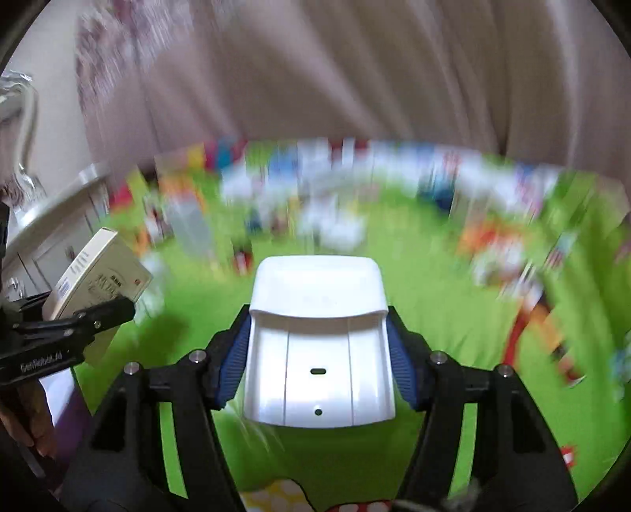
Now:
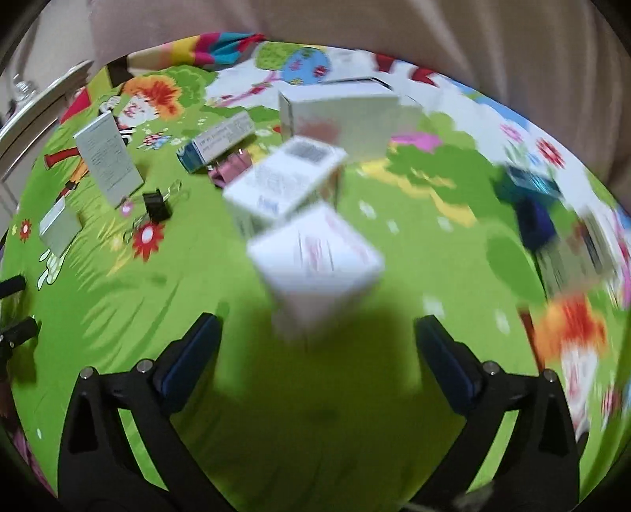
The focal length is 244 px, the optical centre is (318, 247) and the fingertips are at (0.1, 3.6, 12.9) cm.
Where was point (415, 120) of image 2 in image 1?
[363, 176]
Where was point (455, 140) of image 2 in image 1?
[391, 179]
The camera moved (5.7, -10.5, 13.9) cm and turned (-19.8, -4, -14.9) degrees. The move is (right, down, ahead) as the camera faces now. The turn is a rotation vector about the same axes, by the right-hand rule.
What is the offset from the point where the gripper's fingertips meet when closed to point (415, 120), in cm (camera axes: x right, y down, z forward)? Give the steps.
Same point in image 1: (363, 176)
Lens distortion: too large to triangulate
Depth ≈ 21.5 cm
Right of the camera ≈ 10.2 cm
Down from the camera ≈ -13.3 cm
Offset = (right, down, depth) - fingertips = (10.2, -13.3, 21.5) - (0.1, 3.6, 12.9) = (10.1, -16.9, 8.6) cm
Would closing now pinch that exact spot? no
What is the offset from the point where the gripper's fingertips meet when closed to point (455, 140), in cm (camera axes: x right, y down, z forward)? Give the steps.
Same point in image 1: (391, 179)
Lens distortion: too large to triangulate
Depth ≈ 22.7 cm
Right of the camera ≈ 15.8 cm
Down from the camera ≈ -12.3 cm
Offset = (right, down, depth) - fingertips = (15.8, -12.3, 22.7) - (0.1, 3.6, 12.9) = (15.7, -15.9, 9.8) cm
Would closing now pinch that exact spot? no
